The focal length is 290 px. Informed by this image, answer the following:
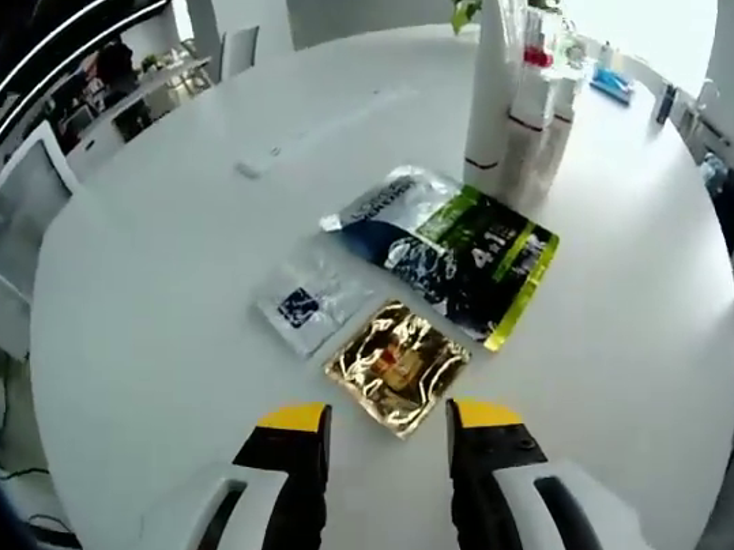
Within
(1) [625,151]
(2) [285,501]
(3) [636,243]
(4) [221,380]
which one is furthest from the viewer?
(1) [625,151]

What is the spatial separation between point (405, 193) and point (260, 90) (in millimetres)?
469

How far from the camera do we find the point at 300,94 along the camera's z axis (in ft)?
1.368

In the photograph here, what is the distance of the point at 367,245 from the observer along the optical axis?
0.669ft

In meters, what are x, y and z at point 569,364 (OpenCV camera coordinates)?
(0.126, 0.057, 0.142)

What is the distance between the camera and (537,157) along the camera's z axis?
0.552ft

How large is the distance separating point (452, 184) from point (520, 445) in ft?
0.702

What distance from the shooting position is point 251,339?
177 mm

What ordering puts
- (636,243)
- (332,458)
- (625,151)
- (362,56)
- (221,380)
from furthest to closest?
(362,56)
(625,151)
(636,243)
(221,380)
(332,458)

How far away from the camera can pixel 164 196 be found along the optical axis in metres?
0.293

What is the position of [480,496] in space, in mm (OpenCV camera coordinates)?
(25, 53, 49)

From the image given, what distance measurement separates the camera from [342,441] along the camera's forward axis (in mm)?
138

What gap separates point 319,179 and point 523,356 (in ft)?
0.743

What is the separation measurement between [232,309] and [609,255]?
0.304 metres

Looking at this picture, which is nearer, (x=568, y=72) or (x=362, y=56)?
(x=568, y=72)

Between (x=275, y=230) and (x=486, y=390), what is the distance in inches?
7.63

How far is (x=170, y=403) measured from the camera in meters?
0.153

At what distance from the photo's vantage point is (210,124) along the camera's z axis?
40.6 cm

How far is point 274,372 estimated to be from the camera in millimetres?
163

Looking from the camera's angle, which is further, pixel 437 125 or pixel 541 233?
pixel 437 125

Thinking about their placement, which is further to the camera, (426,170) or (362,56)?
(362,56)

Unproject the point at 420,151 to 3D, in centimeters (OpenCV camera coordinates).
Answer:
(5.2, -12.5, 27.2)

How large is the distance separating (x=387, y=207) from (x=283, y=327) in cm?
12.0
